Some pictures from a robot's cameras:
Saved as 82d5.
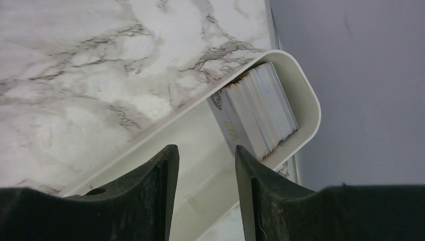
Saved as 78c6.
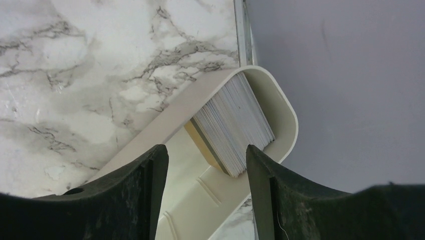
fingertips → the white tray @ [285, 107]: 3.8in
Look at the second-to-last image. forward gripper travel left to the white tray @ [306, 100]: 3.4in
